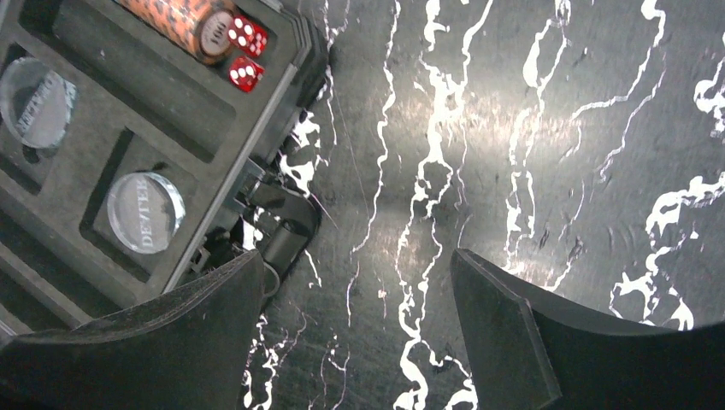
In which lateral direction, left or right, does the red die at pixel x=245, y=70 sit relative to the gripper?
left
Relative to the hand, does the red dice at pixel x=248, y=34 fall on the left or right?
left
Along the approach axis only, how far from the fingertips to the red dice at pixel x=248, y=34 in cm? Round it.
approximately 14 centimeters
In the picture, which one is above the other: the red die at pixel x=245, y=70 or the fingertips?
the red die at pixel x=245, y=70
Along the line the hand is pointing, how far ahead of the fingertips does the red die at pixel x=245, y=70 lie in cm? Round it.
approximately 13 centimeters
